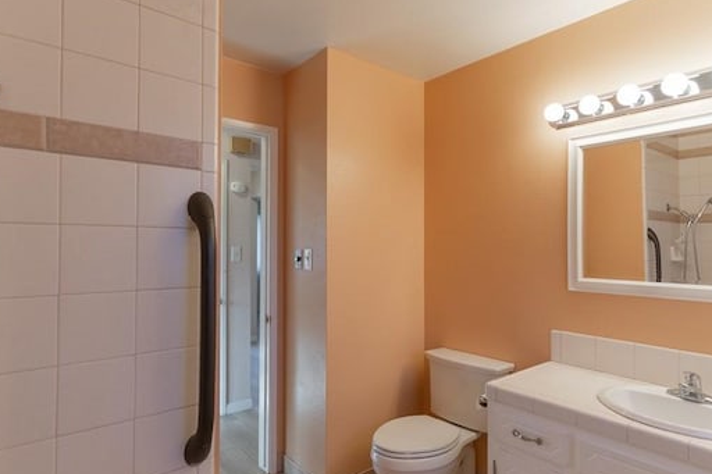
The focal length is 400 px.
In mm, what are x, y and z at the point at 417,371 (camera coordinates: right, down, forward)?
(379, 834, 2464)

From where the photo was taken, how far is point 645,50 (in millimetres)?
1670

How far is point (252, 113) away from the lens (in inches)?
89.9

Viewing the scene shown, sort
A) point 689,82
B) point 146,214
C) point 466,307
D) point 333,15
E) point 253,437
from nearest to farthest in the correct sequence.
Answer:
point 146,214
point 689,82
point 333,15
point 466,307
point 253,437

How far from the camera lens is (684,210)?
5.30ft

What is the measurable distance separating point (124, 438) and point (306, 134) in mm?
1751

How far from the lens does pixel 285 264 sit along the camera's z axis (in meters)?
2.35

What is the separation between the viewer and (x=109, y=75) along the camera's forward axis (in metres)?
0.79

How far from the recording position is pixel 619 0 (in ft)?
5.62

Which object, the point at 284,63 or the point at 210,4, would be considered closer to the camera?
the point at 210,4

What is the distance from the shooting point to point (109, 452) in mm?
769

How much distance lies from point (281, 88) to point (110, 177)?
179 centimetres

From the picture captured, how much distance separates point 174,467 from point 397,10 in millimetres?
1850

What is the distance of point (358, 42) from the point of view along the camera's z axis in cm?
204

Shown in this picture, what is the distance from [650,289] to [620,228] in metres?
0.28

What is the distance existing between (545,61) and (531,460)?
1.76 metres

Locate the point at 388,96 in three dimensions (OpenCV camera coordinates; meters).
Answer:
(0.19, -0.82, 2.37)

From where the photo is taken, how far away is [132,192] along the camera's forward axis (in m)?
0.82

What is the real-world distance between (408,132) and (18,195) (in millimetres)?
2068

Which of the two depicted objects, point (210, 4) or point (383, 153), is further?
point (383, 153)

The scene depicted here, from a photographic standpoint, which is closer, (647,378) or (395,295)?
(647,378)

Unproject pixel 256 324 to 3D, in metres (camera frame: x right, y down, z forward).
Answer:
(-0.94, 0.83, 3.73)

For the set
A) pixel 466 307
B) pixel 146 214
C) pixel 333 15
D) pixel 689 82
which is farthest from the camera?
pixel 466 307
